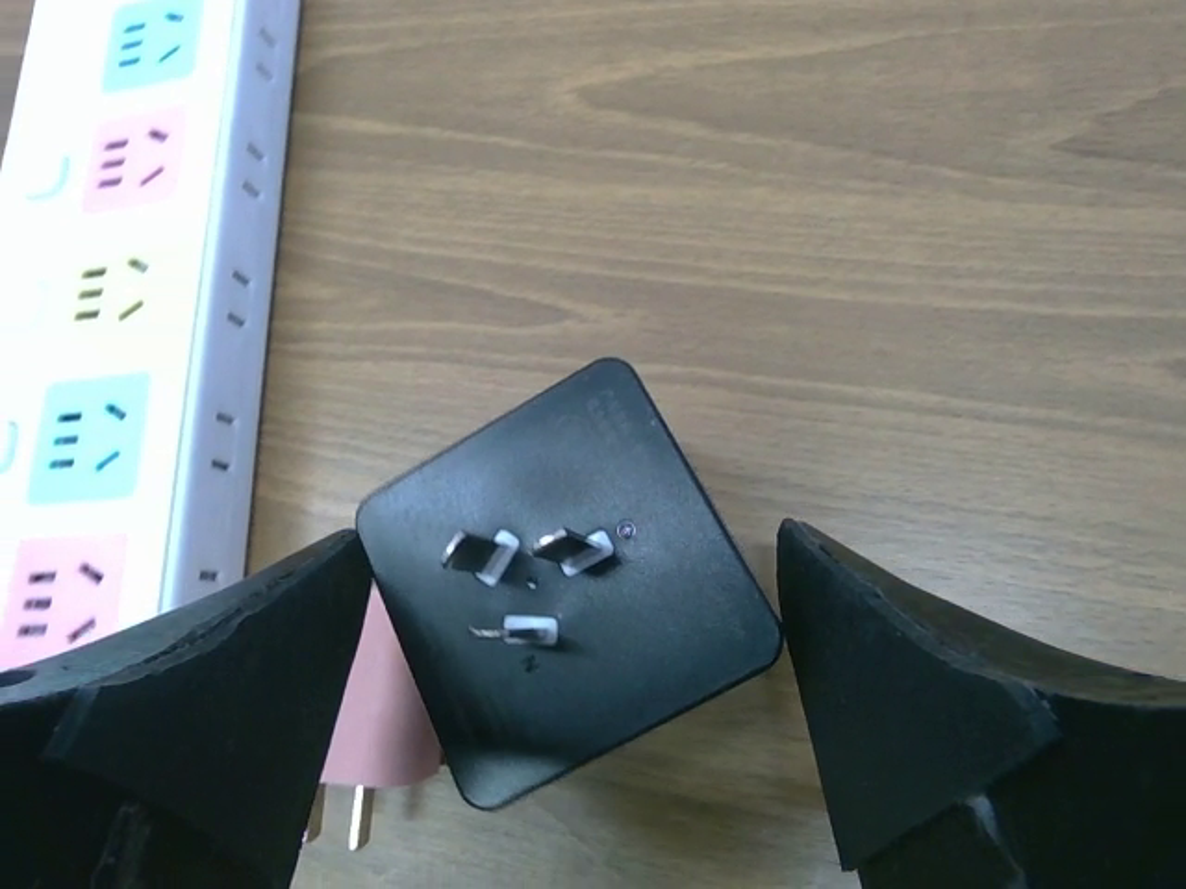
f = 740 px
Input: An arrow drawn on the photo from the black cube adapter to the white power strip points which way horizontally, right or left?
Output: left
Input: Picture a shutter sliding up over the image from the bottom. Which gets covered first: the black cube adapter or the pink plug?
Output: the pink plug
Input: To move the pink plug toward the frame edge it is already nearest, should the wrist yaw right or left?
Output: right
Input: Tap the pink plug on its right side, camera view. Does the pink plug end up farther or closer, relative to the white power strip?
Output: closer
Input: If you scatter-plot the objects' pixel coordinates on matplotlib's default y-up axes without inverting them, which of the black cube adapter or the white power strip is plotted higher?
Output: the black cube adapter
